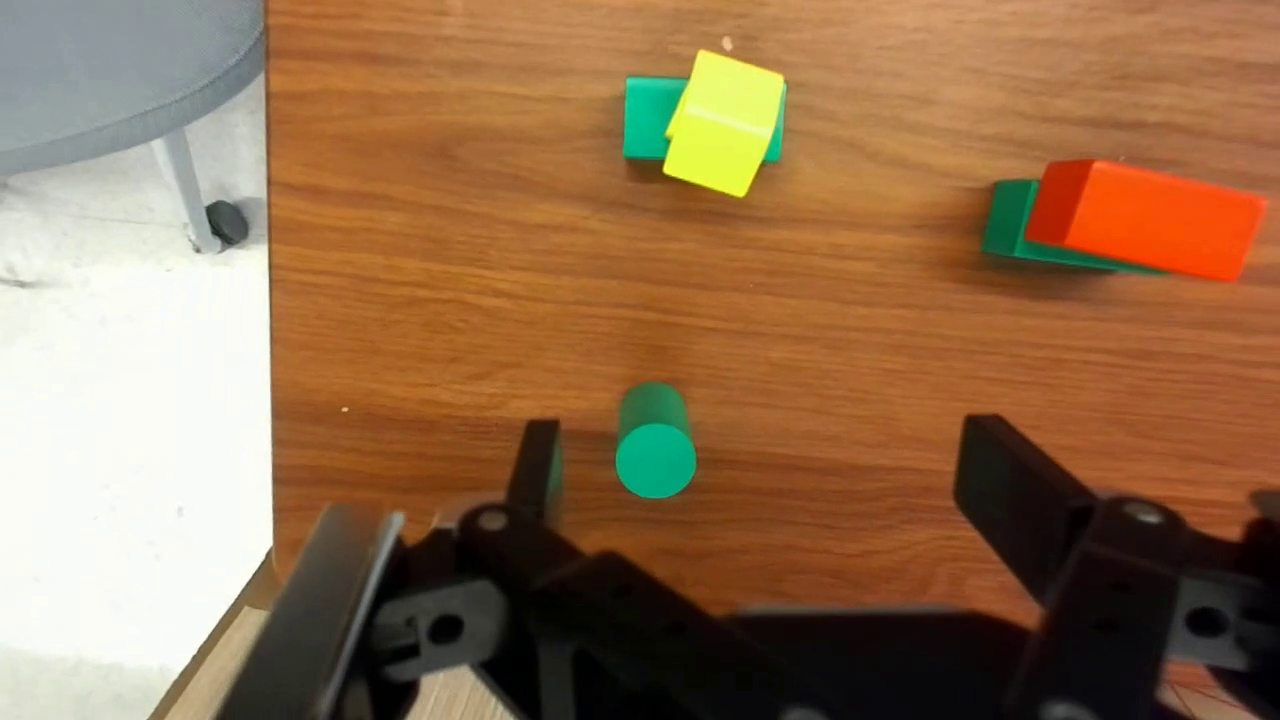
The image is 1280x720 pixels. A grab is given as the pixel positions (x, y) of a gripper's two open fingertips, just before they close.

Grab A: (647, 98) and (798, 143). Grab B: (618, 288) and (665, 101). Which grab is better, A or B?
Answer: A

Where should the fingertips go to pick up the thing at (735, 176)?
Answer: [[650, 106], [790, 151]]

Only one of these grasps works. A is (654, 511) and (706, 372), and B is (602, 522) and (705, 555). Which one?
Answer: A

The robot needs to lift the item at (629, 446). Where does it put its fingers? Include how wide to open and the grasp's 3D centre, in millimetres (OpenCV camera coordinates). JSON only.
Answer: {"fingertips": [[595, 434], [717, 439]], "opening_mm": 50, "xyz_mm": [6, 30, 303]}

